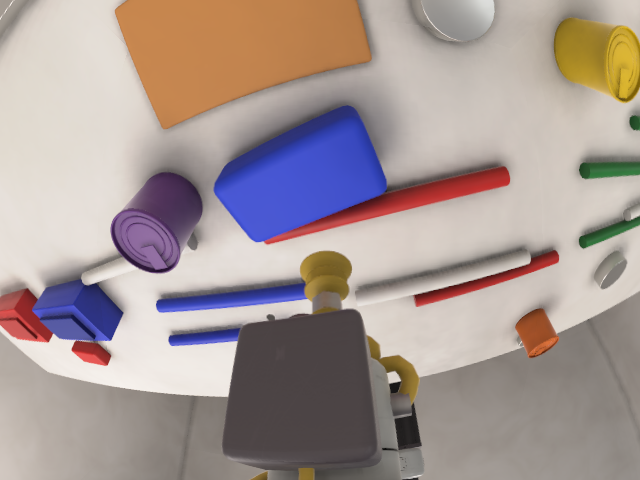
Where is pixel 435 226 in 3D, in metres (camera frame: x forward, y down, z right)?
(0.253, -0.013, 0.109)

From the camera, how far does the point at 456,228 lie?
25.4 centimetres

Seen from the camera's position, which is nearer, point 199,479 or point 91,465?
point 91,465

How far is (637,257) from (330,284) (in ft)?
2.13

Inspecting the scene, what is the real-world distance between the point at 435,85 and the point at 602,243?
0.37m

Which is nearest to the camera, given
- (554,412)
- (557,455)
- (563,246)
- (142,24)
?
(142,24)

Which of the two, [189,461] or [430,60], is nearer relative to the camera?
[430,60]

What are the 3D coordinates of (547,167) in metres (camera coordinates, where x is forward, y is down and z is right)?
(0.208, -0.071, 0.222)

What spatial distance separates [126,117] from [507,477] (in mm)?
2793

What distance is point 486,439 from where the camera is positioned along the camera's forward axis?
1632mm

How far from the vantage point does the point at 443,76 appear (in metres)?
0.17

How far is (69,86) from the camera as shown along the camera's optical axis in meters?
0.15

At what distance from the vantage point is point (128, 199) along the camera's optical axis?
0.23 m

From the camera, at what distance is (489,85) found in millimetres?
167

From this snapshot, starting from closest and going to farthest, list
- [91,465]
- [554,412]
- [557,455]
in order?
[91,465], [557,455], [554,412]

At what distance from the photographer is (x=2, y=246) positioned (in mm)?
258

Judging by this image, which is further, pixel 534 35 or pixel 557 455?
pixel 557 455

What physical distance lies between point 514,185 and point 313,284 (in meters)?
0.23

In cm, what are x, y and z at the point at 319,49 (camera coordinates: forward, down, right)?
(15.2, -12.1, 0.0)

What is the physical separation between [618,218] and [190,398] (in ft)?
11.16

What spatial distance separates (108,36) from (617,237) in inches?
25.94

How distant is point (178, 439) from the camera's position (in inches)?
82.04

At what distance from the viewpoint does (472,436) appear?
169.9cm
